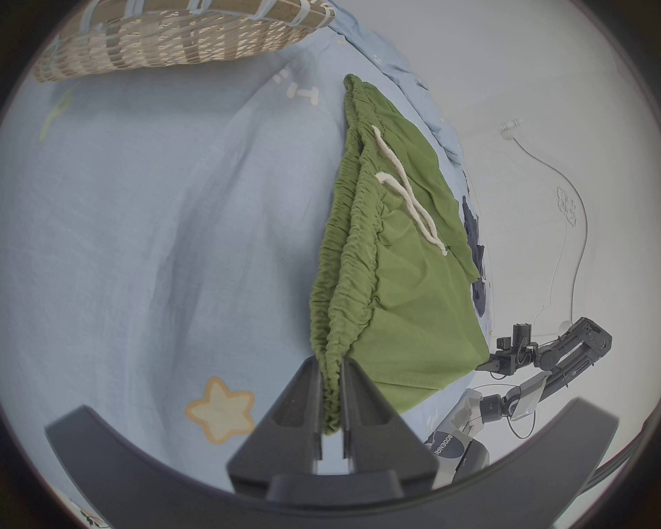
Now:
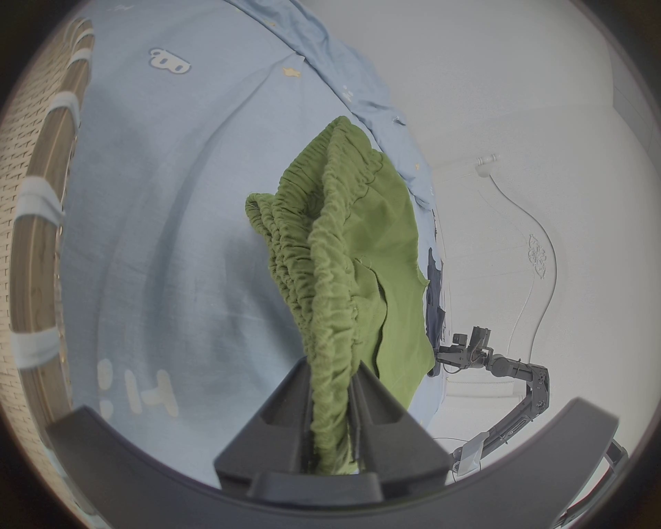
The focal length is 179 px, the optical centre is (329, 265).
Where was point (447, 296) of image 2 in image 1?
[485, 250]
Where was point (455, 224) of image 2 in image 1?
[486, 184]
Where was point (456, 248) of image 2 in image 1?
[489, 204]
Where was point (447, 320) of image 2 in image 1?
[487, 273]
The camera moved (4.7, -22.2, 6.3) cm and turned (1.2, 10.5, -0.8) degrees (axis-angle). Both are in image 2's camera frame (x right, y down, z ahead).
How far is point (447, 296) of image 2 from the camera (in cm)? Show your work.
Same point in image 1: (485, 250)
Lens distortion: too large to triangulate
Depth by eye ≈ 85.5 cm
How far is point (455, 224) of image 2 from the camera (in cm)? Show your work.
Same point in image 1: (486, 184)
Lens distortion: too large to triangulate
Depth by eye ≈ 91.6 cm
